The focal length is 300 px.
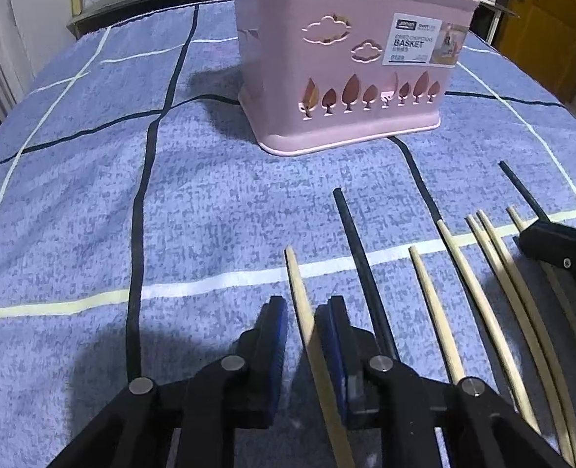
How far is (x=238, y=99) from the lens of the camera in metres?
0.22

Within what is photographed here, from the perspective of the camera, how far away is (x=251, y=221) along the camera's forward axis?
15.2 cm

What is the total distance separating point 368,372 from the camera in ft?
0.24

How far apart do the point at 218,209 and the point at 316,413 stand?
4.28 inches

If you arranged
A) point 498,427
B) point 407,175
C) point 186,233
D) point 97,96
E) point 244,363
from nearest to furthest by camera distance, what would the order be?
point 498,427, point 244,363, point 186,233, point 407,175, point 97,96

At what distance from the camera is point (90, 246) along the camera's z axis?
0.14 meters

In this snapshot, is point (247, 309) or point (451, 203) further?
point (451, 203)

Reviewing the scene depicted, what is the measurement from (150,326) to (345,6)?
17.5 cm

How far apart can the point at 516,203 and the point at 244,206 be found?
6.94 inches

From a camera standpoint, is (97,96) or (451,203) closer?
(451,203)

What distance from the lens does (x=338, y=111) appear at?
0.17 m

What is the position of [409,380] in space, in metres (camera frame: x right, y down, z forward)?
(0.031, 0.039, 0.069)

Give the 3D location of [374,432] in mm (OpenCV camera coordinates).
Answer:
(33, 80, 98)

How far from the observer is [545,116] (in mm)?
232

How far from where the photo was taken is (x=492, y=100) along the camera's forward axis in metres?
0.24

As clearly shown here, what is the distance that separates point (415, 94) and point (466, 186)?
0.235 feet

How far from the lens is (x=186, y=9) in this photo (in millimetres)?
362

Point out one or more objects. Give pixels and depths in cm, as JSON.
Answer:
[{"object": "pink basket", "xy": [346, 45], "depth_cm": 13.3}, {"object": "tabletop", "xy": [66, 203], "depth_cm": 15.7}, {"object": "pale wooden chopstick", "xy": [299, 291], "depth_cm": 13.1}, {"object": "black chopstick", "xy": [356, 242], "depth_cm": 14.6}]
